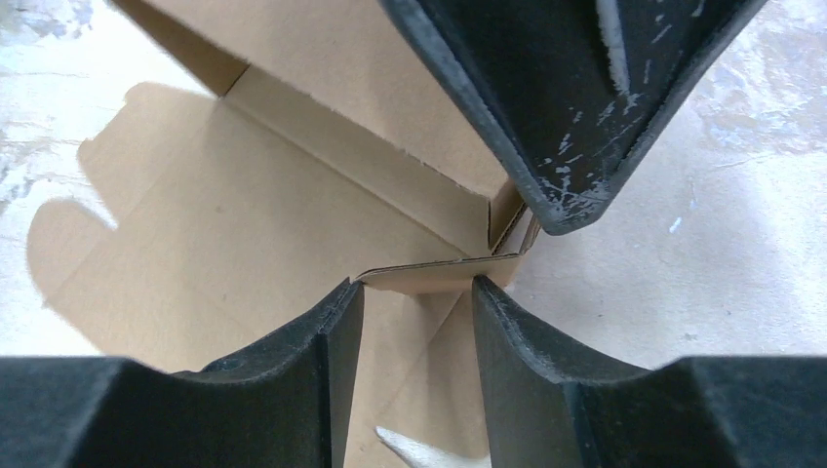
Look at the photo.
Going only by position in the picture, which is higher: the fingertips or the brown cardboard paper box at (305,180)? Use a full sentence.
The brown cardboard paper box at (305,180) is higher in the picture.

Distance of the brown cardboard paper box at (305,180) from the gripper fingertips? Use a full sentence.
Distance from the claw tips to the brown cardboard paper box at (305,180) is estimated at 10.6cm.

